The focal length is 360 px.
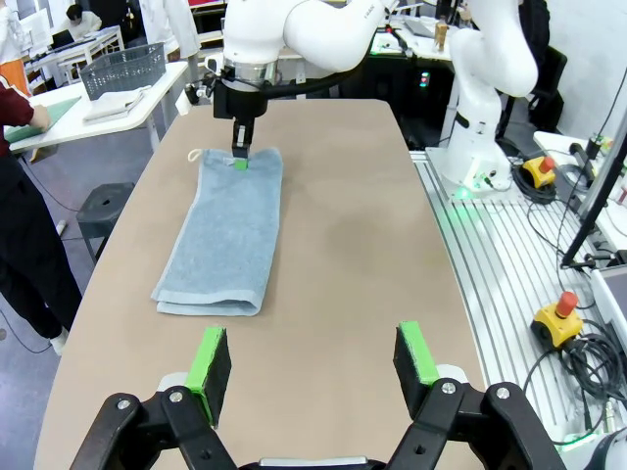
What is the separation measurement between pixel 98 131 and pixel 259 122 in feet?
1.73

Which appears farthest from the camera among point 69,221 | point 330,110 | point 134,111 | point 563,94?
point 563,94

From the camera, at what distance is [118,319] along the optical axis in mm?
471

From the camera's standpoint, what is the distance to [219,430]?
1.214 ft

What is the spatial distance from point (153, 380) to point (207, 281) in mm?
171

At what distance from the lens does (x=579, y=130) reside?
2.35m

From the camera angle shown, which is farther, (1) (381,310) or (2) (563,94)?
(2) (563,94)

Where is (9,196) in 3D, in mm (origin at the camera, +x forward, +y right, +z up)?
(671, -778, 117)

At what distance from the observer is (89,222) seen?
4.310 ft

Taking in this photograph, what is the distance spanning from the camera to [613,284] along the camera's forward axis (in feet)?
1.93

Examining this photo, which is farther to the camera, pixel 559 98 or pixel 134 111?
pixel 559 98

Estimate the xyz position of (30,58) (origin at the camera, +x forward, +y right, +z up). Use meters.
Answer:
(2.650, -3.119, 2.040)

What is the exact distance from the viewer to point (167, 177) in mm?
711

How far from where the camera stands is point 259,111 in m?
0.55

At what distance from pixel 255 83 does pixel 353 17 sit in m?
0.18

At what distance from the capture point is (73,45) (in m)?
2.75

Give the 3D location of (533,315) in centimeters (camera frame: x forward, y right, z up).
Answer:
(62.1, 45.4, -15.2)

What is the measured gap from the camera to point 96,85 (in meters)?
1.07

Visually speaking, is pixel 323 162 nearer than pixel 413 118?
Yes

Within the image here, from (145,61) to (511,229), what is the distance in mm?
1267

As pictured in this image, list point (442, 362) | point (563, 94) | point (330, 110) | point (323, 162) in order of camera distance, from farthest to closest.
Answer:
point (563, 94) > point (330, 110) > point (323, 162) > point (442, 362)

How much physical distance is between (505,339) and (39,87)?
182.31 inches

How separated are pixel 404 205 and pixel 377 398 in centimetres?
36.2
